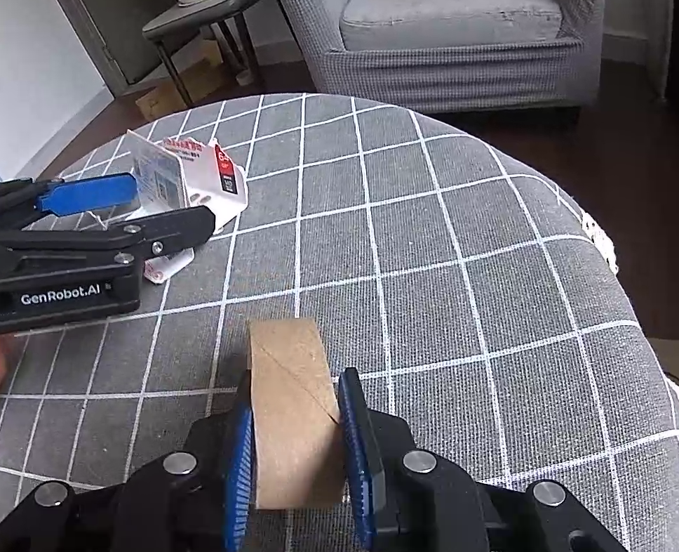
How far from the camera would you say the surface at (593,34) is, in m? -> Roughly 0.686 meters.
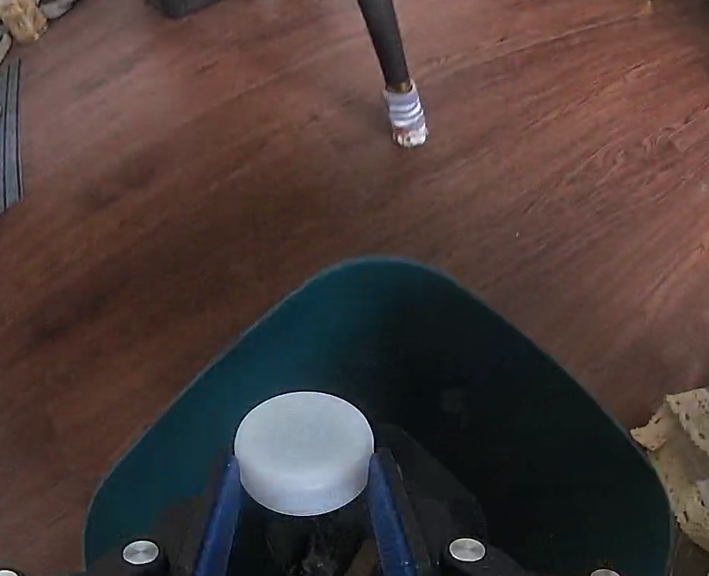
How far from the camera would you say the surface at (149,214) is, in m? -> Roughly 0.598 meters.
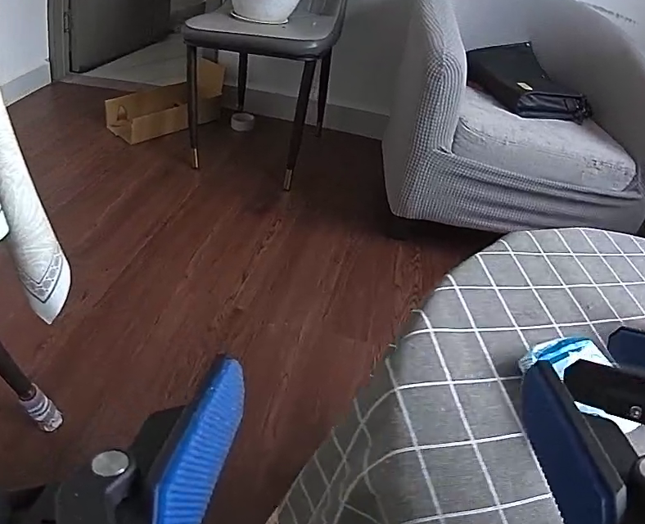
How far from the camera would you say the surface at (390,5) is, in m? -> Roughly 1.459 meters.
